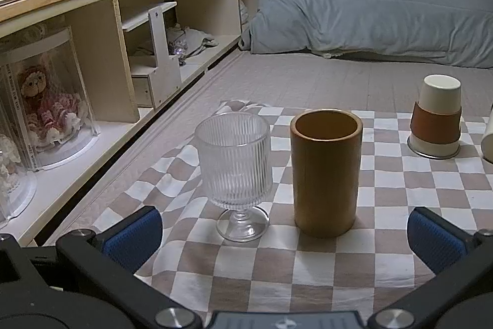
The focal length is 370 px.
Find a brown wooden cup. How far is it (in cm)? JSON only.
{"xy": [326, 169], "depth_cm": 34.7}
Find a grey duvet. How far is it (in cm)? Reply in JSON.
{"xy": [459, 13], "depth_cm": 109.3}
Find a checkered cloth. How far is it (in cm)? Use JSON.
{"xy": [385, 217], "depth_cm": 40.5}
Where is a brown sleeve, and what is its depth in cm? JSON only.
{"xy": [435, 118], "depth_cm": 49.4}
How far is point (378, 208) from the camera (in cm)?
42.0
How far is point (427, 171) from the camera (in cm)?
48.0
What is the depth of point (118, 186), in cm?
50.9
